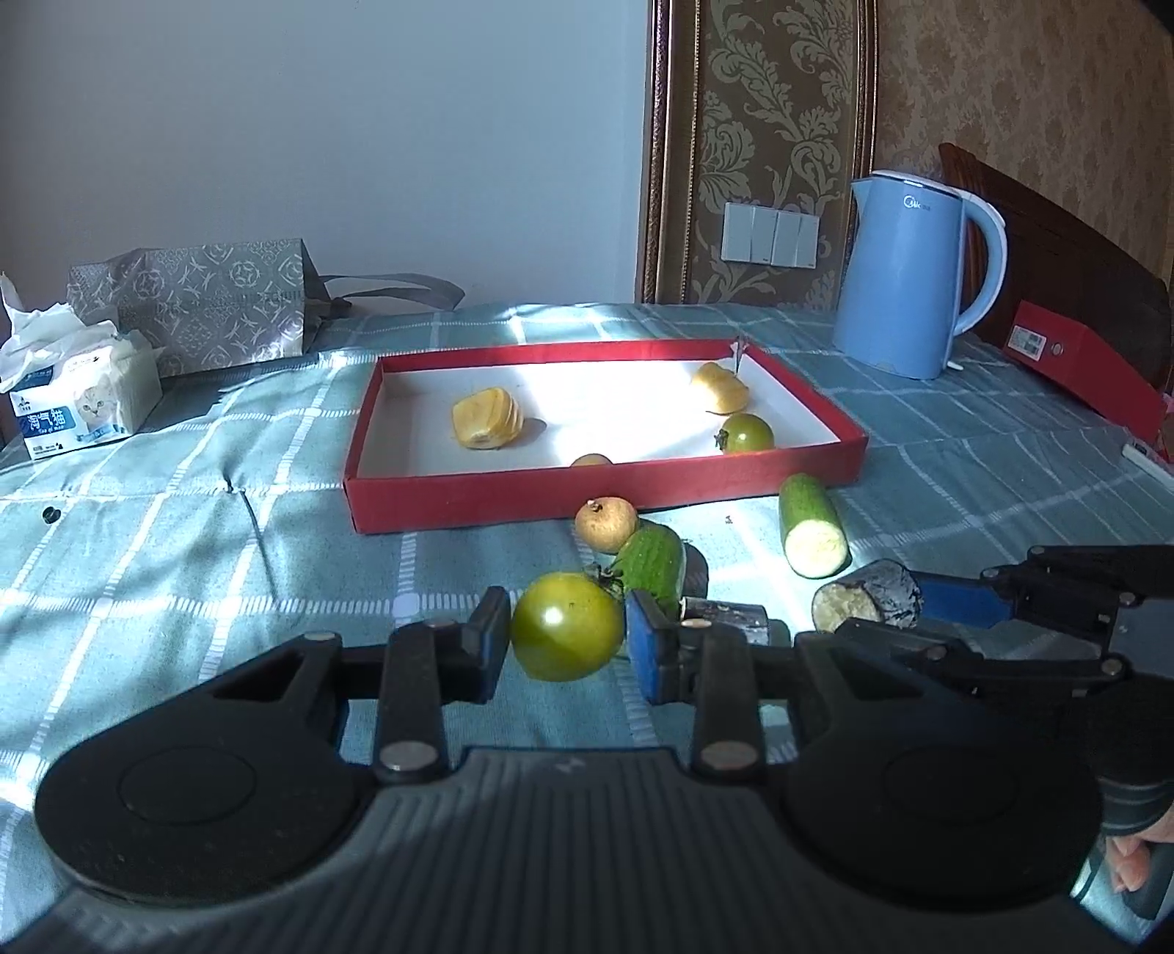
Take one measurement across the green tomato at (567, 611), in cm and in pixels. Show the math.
True size ≈ 2.8 cm
Edges: (567, 572), (567, 680)
Apparent size = 680 - 572 = 108 px
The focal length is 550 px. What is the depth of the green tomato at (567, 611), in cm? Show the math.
Distance = focal length × true size / apparent size = 550 × 2.8 / 108 = 14.3 cm
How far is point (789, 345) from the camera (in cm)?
57.4
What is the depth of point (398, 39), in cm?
56.4
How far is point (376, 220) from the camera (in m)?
0.692
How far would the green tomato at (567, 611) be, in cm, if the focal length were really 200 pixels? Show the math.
Distance = focal length × true size / apparent size = 200 × 2.8 / 108 = 5.2 cm
